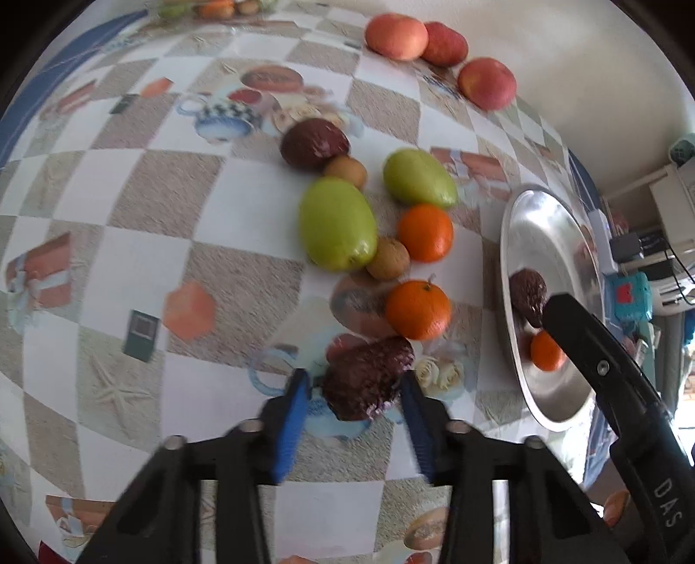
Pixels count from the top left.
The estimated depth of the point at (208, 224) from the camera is 13.0 cm.
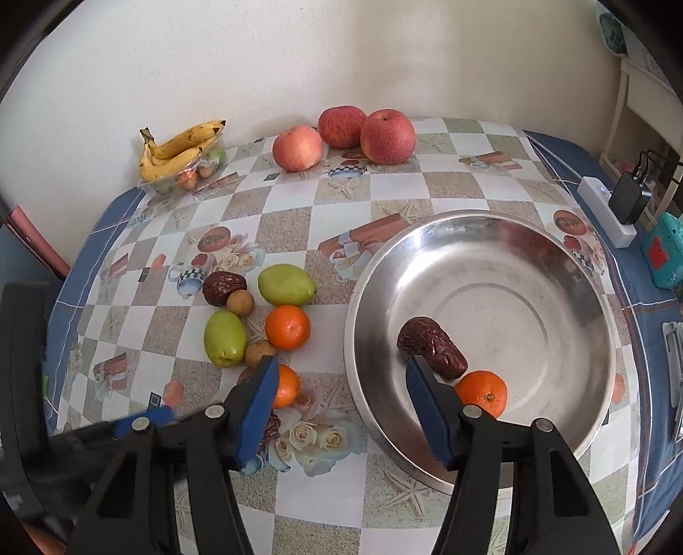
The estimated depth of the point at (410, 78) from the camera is 32.5 cm.
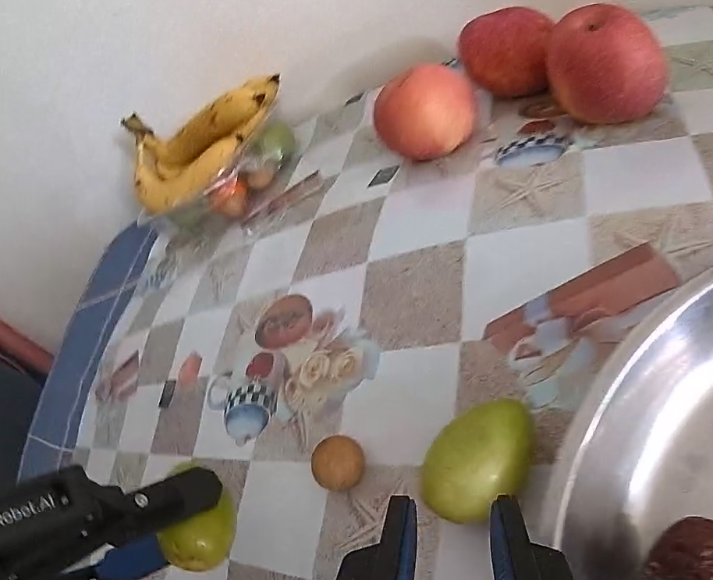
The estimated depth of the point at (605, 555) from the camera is 12.8 cm.
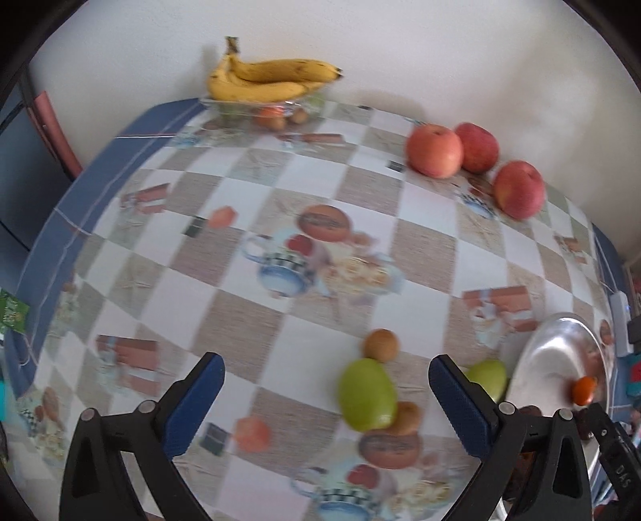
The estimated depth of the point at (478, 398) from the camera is 6.8 cm.
